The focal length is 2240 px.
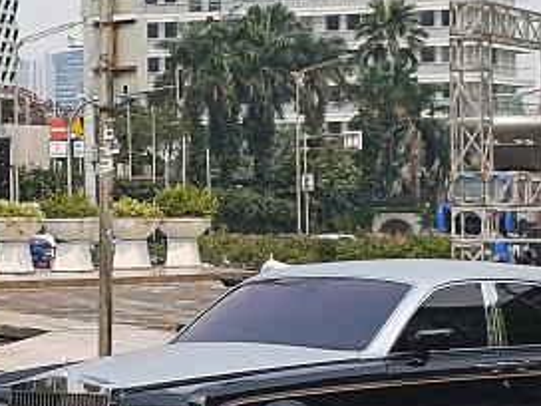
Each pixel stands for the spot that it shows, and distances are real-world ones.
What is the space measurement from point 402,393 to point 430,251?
38.5m

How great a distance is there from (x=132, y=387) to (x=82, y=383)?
278 mm

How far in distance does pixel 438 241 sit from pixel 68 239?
1572cm

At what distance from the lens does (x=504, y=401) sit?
12.9m

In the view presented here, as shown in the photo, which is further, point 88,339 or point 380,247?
point 380,247

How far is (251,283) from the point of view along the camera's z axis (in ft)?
43.8

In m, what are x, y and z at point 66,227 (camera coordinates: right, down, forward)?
(-3.37, 0.41, 37.12)

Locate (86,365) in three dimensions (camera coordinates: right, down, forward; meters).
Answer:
(-0.99, 0.87, 12.09)

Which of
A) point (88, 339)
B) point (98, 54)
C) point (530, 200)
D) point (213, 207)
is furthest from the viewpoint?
point (530, 200)

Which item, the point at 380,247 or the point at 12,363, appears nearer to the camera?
the point at 12,363

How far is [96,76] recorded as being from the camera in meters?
20.4

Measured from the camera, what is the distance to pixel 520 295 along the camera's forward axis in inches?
531

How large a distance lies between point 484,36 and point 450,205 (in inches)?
169

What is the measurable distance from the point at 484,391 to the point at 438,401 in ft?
1.34

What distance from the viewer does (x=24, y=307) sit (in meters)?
31.2

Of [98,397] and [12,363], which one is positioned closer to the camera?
[98,397]

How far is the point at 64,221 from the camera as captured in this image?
3709 centimetres

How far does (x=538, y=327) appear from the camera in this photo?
44.3 ft

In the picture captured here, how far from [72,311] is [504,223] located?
28324 millimetres

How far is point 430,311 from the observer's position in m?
12.8

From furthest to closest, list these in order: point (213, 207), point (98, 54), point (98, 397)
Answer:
1. point (213, 207)
2. point (98, 54)
3. point (98, 397)

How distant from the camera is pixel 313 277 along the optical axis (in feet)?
43.0

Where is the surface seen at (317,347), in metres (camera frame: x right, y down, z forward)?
(0.26, 0.80, 12.37)
